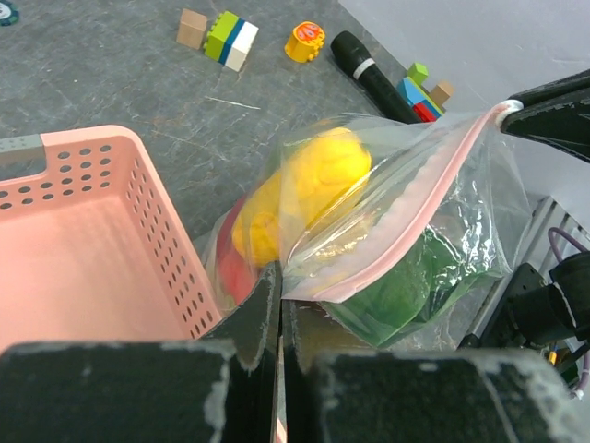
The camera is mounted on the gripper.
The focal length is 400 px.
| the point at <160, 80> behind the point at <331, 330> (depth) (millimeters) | 371 |
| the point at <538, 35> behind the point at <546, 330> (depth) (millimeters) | 147 |
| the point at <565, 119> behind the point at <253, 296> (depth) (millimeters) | 117 |
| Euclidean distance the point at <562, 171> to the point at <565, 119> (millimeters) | 537 |
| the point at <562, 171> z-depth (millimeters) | 671 |
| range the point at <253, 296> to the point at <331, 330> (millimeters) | 29 |
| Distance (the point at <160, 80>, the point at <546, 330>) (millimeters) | 527 |
